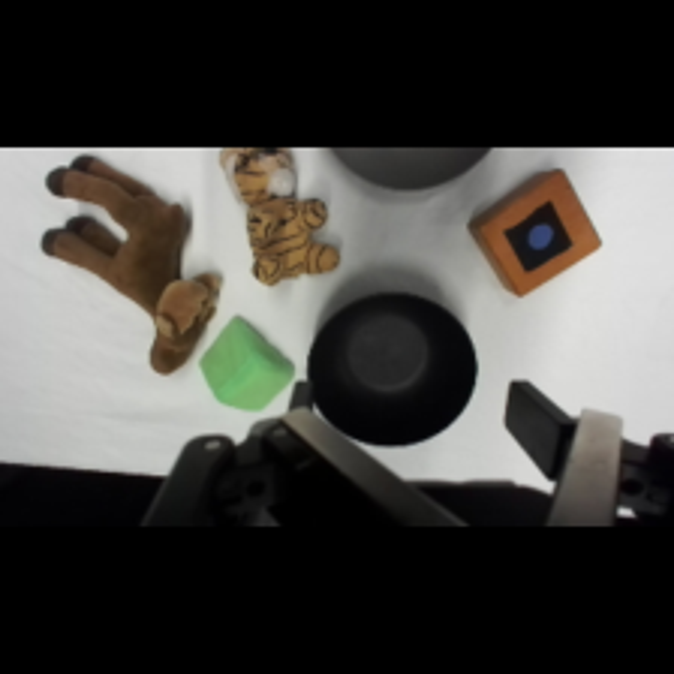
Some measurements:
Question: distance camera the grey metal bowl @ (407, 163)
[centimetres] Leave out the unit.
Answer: 36.4

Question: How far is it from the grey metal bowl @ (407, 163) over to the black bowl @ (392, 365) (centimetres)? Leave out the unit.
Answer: 22.3

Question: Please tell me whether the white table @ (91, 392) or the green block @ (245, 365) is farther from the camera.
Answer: white table

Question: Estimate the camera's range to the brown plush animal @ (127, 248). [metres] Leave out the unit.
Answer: 0.365

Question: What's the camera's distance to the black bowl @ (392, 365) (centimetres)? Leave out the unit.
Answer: 44.4

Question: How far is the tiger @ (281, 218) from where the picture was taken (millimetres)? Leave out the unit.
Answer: 346

